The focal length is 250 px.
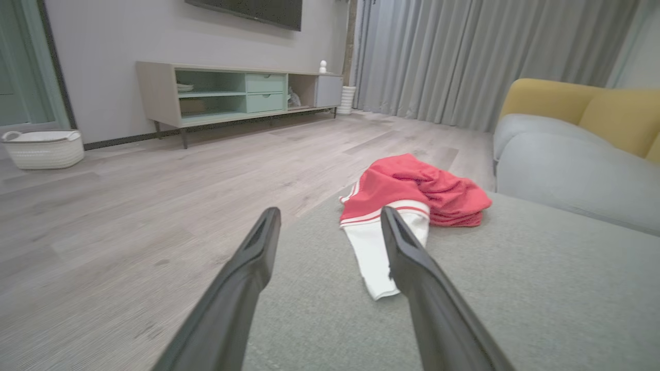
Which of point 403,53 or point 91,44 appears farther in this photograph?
point 403,53

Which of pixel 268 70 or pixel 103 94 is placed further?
pixel 268 70

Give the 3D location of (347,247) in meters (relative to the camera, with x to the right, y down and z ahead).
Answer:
(0.021, 0.061, 0.298)

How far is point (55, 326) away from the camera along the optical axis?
0.552 meters

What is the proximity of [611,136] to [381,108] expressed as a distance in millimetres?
2784

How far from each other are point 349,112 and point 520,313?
346.5 centimetres

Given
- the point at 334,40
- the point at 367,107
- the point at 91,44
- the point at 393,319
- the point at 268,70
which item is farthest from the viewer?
the point at 367,107

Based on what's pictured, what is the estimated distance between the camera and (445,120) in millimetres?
3511

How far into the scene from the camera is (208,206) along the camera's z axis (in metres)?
1.079

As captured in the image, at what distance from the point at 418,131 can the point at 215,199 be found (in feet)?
8.130

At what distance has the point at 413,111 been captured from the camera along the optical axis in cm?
368.3

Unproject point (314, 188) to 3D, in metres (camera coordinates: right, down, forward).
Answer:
(-0.084, -0.041, 1.320)

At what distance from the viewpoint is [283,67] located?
259.0 cm

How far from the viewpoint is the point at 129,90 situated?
1569 mm

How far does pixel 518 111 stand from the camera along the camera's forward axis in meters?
2.391

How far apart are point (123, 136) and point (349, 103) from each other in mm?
2541

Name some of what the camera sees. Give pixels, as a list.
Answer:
- white woven basket [44,149]

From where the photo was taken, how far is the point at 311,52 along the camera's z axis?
2.853 meters
